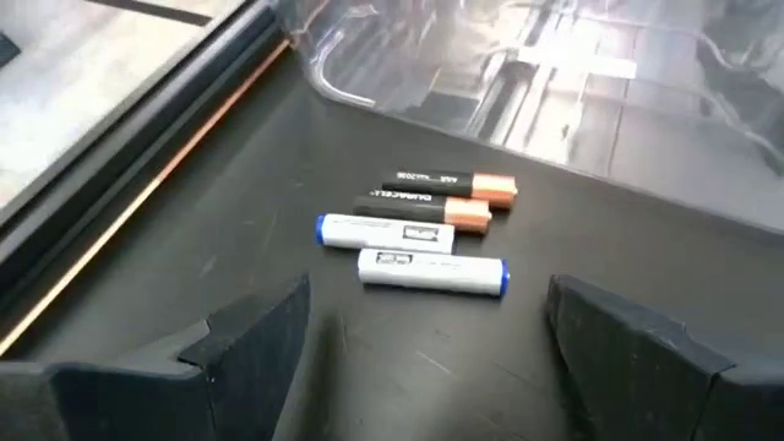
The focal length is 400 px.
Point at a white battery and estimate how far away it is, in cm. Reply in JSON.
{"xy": [347, 232], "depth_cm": 12.6}
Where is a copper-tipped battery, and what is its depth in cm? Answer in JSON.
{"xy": [488, 188], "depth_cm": 13.0}
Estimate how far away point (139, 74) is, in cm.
164.6
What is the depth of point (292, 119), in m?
0.169
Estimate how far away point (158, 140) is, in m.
0.159
